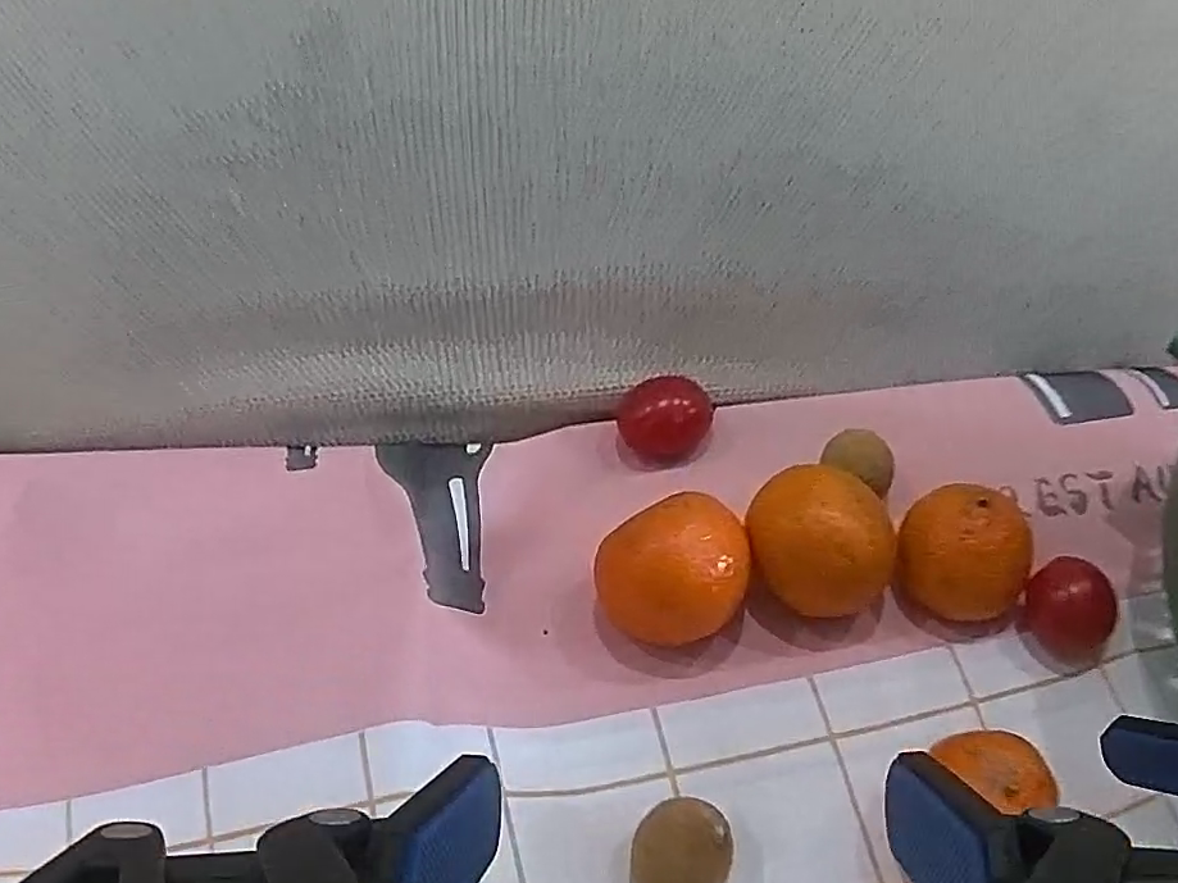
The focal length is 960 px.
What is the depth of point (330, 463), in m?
0.314
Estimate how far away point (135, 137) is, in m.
0.251
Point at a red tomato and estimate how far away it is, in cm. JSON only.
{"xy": [1067, 606], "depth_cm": 28.5}
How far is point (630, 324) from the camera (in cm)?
33.6
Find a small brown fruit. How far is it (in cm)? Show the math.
Location: (682, 855)
Opposite edges: (631, 851), (733, 851)
Apparent size = 733 - 631 = 102 px
Real size: about 2.6 cm
Distance = focal length * real size / apparent size = 960 * 2.6 / 102 = 24.5 cm
